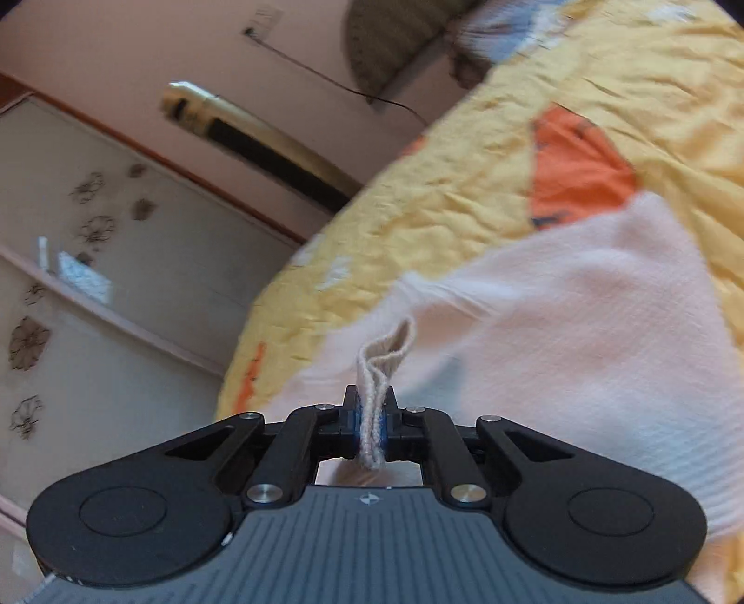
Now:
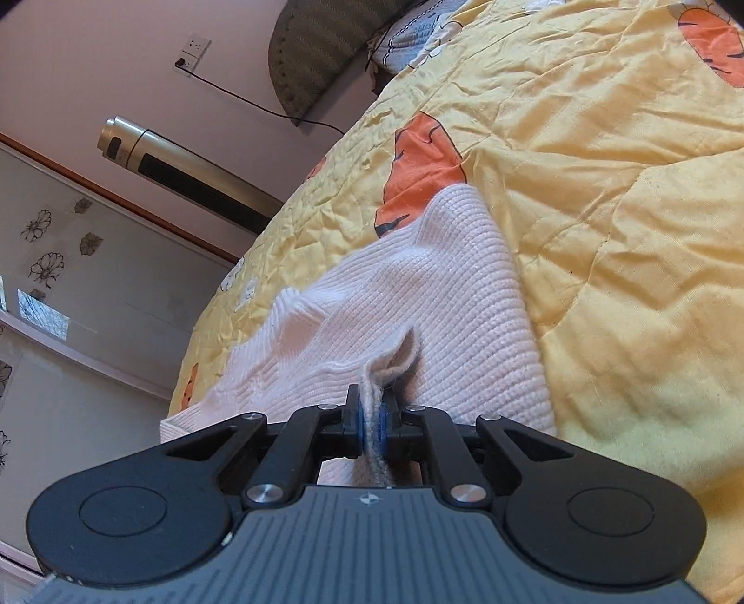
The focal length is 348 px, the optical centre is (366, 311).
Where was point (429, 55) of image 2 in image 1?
[542, 45]
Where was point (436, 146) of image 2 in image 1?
[591, 144]
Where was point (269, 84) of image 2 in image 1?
[343, 59]
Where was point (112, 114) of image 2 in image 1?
[175, 77]
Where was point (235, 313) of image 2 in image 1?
[320, 292]
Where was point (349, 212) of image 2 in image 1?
[481, 197]
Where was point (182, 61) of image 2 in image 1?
[251, 29]
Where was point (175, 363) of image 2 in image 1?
[227, 336]
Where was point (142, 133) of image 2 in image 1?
[210, 97]
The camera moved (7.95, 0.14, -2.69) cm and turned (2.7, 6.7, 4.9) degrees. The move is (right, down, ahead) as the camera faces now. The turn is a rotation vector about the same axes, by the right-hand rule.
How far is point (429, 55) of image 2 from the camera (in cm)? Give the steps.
In image 1: (542, 45)
Lens distortion: too large to triangulate
Estimated depth ≈ 39.1 cm
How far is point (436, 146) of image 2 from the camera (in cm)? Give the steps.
In image 1: (591, 144)
Lens distortion: too large to triangulate
Estimated depth ≈ 25.5 cm
